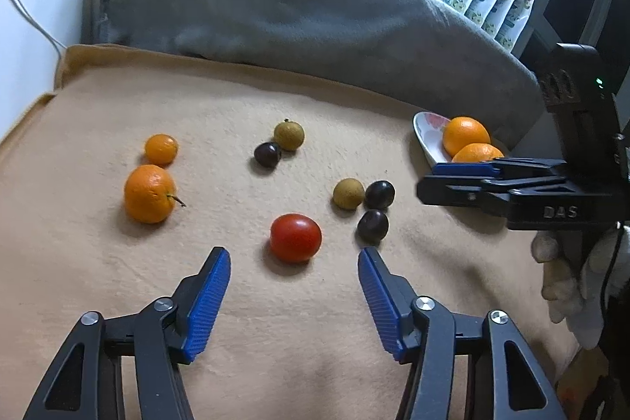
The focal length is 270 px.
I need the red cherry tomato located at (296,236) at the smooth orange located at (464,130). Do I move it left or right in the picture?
right
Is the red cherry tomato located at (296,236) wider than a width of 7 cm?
no
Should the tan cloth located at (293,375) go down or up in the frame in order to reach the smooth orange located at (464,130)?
up
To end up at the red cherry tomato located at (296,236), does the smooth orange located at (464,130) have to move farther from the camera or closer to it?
closer
